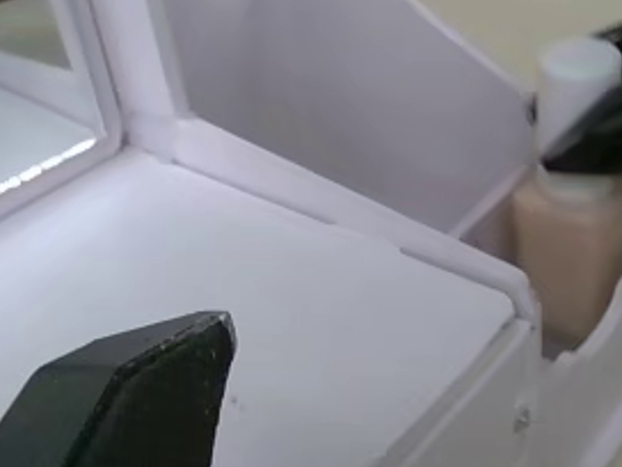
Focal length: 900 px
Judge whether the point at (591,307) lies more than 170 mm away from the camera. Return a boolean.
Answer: true
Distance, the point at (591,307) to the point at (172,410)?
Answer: 222 mm
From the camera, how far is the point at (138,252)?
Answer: 222 mm
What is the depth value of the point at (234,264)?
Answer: 213 mm
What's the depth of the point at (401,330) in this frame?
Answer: 186 mm
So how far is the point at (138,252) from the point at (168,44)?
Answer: 57 mm
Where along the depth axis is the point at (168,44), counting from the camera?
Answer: 243 mm
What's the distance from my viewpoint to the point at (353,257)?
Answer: 209 mm
